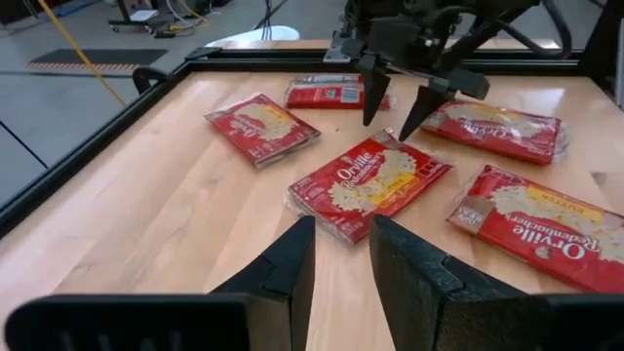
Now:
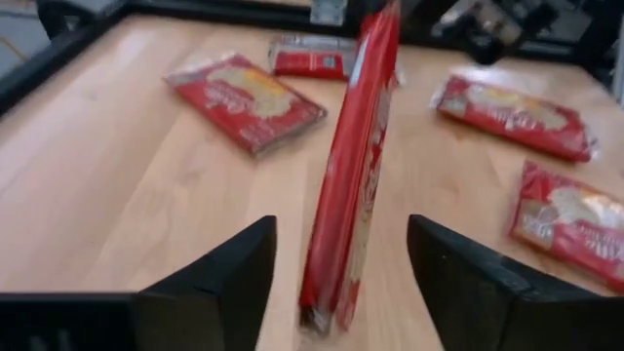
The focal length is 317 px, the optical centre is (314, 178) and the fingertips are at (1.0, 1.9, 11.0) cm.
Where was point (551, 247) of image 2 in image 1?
[479, 231]
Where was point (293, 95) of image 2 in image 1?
[296, 121]
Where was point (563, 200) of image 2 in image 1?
[505, 195]
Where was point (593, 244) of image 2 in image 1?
[521, 231]
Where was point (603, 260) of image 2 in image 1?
[526, 244]
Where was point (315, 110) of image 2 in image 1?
[310, 132]
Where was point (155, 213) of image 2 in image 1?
[184, 206]
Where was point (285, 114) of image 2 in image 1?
[284, 136]
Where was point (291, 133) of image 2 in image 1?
[286, 149]
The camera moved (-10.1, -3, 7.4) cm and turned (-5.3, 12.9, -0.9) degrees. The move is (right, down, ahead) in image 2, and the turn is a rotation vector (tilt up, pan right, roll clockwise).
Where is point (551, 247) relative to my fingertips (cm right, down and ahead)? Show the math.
Match in image 1: (479, 231)
Lens distortion: small
Without the rotation = (479, 231) rotated by (5.3, -12.9, 0.9) degrees = (395, 200)
Parallax in x = 395 − 551 = -156 px
Pixels from centre = 395 − 314 = 81 px
Depth = (focal length × move right − pixels from centre × move ahead) ÷ parallax = (317 × (-10.1) − 81 × 7.4) ÷ (-156) = (-3201.7 − 599.4) ÷ (-156) = -3801.1 ÷ (-156) = 24.4 cm
Right of the camera ≈ 18.5 cm
Down from the camera ≈ 5.3 cm
Offset = (right, down, depth) − fingertips = (18.5, 5.3, 24.4) − (1.0, 1.9, 11.0) = (17.5, 3.4, 13.4) cm
Would closing now pinch that exact spot? no
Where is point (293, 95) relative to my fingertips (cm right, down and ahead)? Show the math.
Match in image 1: (296, 121)
Lens distortion: small
Without the rotation = (296, 121) rotated by (5.3, -12.9, 0.9) degrees = (222, 86)
Parallax in x = 222 − 293 = -71 px
Pixels from centre = 222 − 314 = -92 px
Depth = (focal length × move right − pixels from centre × move ahead) ÷ parallax = (317 × (-10.1) − (-92) × 7.4) ÷ (-71) = (-3201.7 − (-680.8)) ÷ (-71) = -2520.9 ÷ (-71) = 35.5 cm
Right of the camera = (x − centre x) × depth ÷ focal length = (293 − 314) × 35.5 ÷ 317 = -2.4 cm
Down from the camera = (y − centre y) × depth ÷ focal length = (95 − 178) × 35.5 ÷ 317 = -9.3 cm
Offset = (right, down, depth) − fingertips = (-2.4, -9.3, 35.5) − (1.0, 1.9, 11.0) = (-3.4, -11.2, 24.5) cm
Would closing now pinch that exact spot? no
